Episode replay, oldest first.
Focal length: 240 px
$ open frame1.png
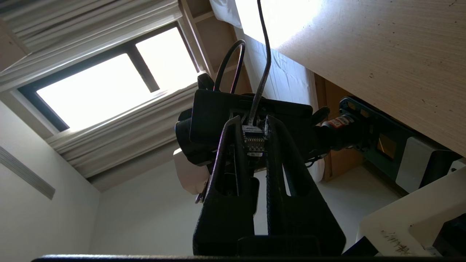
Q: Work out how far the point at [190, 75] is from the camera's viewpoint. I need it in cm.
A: About 240 centimeters from the camera.
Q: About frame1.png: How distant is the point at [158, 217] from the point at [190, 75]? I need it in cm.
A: I get 140 centimeters.
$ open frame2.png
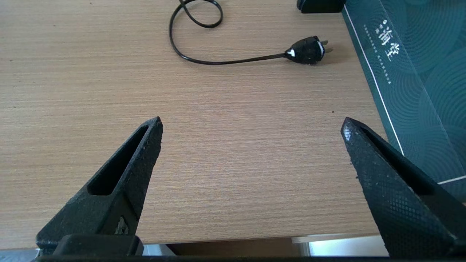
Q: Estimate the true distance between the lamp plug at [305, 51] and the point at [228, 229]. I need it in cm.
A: Around 20 centimeters.
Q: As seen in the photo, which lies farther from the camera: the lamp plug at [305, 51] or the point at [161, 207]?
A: The lamp plug at [305, 51] is the farther one.
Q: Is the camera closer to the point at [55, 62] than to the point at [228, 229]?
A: No.
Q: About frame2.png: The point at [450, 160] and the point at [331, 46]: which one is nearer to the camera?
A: The point at [450, 160], it seems.
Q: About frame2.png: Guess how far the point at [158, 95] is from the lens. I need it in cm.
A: 26 centimeters or so.
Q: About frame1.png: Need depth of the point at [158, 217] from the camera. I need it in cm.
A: 212 centimeters, roughly.
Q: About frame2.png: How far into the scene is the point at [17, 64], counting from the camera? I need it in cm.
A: Estimated at 28 centimeters.
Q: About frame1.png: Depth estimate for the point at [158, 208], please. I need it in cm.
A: Approximately 217 centimeters.
